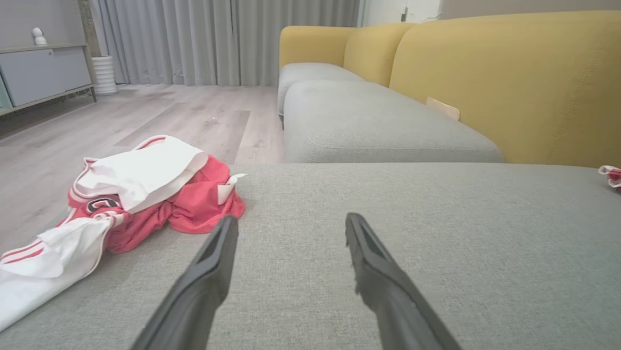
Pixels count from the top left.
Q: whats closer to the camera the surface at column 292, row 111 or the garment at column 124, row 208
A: garment at column 124, row 208
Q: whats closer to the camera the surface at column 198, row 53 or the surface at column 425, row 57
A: surface at column 425, row 57
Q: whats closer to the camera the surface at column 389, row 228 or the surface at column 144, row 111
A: surface at column 389, row 228
